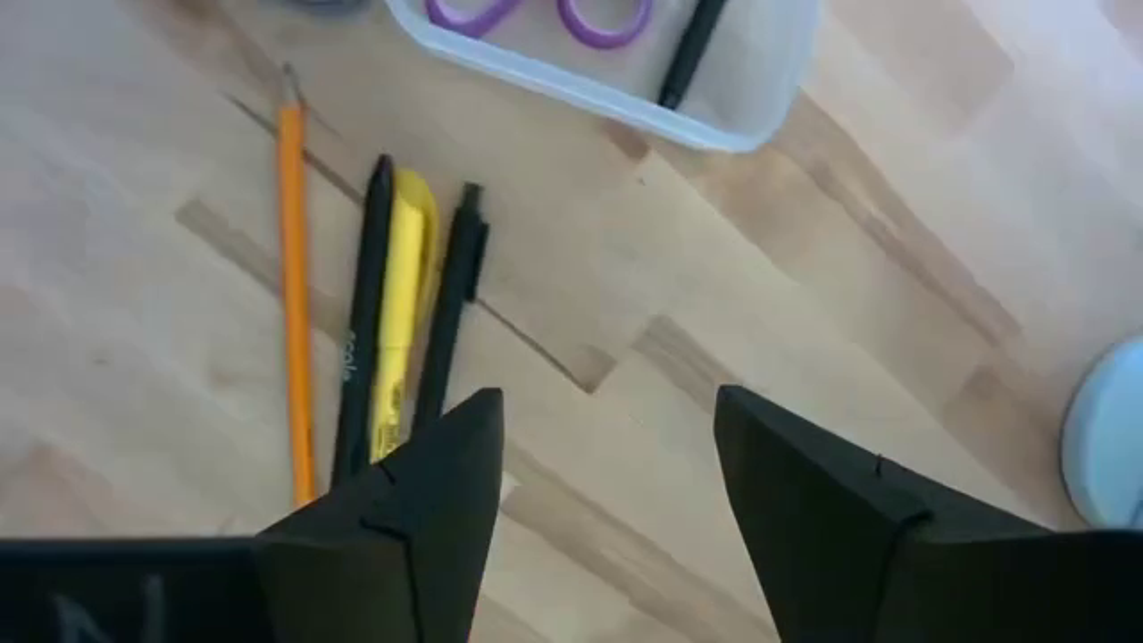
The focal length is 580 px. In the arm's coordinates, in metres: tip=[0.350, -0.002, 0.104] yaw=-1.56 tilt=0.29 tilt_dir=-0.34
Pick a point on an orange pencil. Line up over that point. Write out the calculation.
Orange pencil: at (295, 306)
Where the gripper would land: (566, 343)
Error right in the picture ≈ -0.098 m
Error up in the picture ≈ 0.015 m
Picture right, in the arm's axes = (cos(yaw), sin(yaw)) = (cos(-1.56), sin(-1.56)) = (0.011, -1.000)
Picture up, in the arm's axes = (-sin(yaw), cos(yaw)) = (1.000, 0.011)
Move = error right × picture right + error up × picture up = -0.098 × (0.011, -1.000) + 0.015 × (1.000, 0.011) = (0.014, 0.098) m
Goal = tip + move = (0.350, -0.002) + (0.014, 0.098) = (0.364, 0.096) m
Distance to move = √(0.014² + 0.098²) = 0.099 m
Lined up already (within 0.02 m)? 0.099 ≥ 0.02, so no
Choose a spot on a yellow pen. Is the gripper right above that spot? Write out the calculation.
Yellow pen: at (408, 306)
Where the gripper would land: (566, 343)
Error right in the picture ≈ -0.058 m
Error up in the picture ≈ 0.016 m
Picture right, in the arm's axes = (cos(yaw), sin(yaw)) = (cos(-1.56), sin(-1.56)) = (0.011, -1.000)
Picture up, in the arm's axes = (-sin(yaw), cos(yaw)) = (1.000, 0.011)
Move = error right × picture right + error up × picture up = -0.058 × (0.011, -1.000) + 0.016 × (1.000, 0.011) = (0.015, 0.058) m
Goal = tip + move = (0.350, -0.002) + (0.015, 0.058) = (0.365, 0.056) m
Distance to move = √(0.015² + 0.058²) = 0.060 m
Lined up (within 0.02 m)? 0.060 ≥ 0.02, so no
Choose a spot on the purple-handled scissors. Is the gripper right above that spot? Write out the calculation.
Purple-handled scissors: at (611, 38)
Where the gripper would land: (566, 343)
Error right in the picture ≈ 0.014 m
Error up in the picture ≈ 0.110 m
Picture right, in the arm's axes = (cos(yaw), sin(yaw)) = (cos(-1.56), sin(-1.56)) = (0.011, -1.000)
Picture up, in the arm's axes = (-sin(yaw), cos(yaw)) = (1.000, 0.011)
Move = error right × picture right + error up × picture up = 0.014 × (0.011, -1.000) + 0.110 × (1.000, 0.011) = (0.110, -0.013) m
Goal = tip + move = (0.350, -0.002) + (0.110, -0.013) = (0.460, -0.015) m
Distance to move = √(0.110² + (-0.013)²) = 0.111 m
Lined up (within 0.02 m)? 0.111 ≥ 0.02, so no
